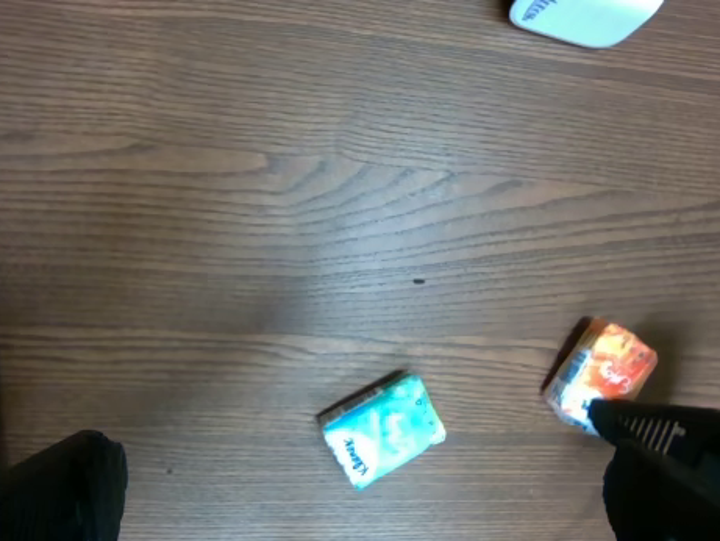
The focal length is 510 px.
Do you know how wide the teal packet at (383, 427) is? 0.073 metres
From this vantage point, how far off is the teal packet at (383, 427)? 0.341 metres
